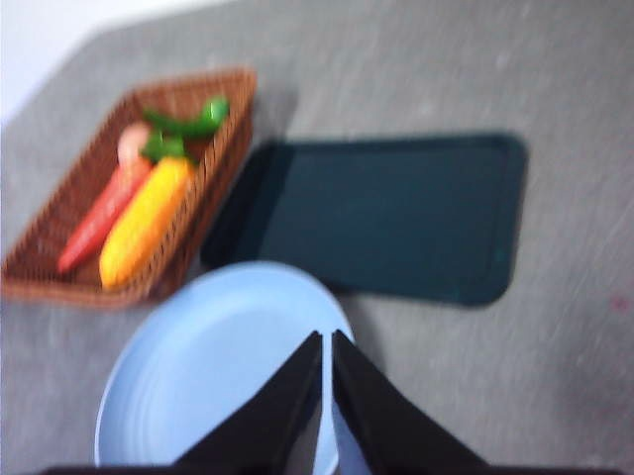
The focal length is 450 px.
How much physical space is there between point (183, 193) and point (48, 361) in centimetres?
20.1

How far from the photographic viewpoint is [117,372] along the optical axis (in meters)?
0.341

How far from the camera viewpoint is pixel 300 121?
0.482 m

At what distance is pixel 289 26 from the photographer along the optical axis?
0.616 meters

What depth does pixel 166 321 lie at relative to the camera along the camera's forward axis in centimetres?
36.7

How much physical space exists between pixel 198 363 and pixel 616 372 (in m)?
0.285

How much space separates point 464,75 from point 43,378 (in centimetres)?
48.3

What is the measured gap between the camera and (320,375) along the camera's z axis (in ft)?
0.337

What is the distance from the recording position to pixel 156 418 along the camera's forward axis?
1.109 ft

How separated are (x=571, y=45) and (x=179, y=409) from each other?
17.88 inches

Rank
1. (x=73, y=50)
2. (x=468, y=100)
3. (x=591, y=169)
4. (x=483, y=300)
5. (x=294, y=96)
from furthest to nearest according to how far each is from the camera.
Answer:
1. (x=73, y=50)
2. (x=294, y=96)
3. (x=468, y=100)
4. (x=591, y=169)
5. (x=483, y=300)

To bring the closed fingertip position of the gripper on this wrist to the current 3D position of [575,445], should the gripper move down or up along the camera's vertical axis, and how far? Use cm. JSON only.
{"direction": "down", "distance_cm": 8.2}

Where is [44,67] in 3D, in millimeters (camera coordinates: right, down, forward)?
(-536, -322, 854)

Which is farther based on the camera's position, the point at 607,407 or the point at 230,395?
the point at 230,395

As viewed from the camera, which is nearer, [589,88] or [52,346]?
[589,88]

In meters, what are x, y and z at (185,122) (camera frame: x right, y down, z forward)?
(-0.151, -0.124, 0.486)

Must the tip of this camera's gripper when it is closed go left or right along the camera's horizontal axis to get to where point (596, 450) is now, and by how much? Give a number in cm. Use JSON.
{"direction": "right", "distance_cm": 14.1}

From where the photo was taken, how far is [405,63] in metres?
0.473

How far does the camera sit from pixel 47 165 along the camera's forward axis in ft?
2.092

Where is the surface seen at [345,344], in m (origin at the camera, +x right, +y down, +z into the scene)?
(0.005, 0.026, 0.108)

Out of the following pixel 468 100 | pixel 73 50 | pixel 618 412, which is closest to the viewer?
pixel 618 412

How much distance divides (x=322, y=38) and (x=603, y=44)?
0.314 m

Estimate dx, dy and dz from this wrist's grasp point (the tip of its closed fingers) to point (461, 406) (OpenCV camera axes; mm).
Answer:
(81, 73, 146)

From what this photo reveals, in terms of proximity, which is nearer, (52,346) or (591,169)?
(591,169)

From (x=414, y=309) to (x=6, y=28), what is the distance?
2.966ft

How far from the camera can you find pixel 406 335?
0.306 meters

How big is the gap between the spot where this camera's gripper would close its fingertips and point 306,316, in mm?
215
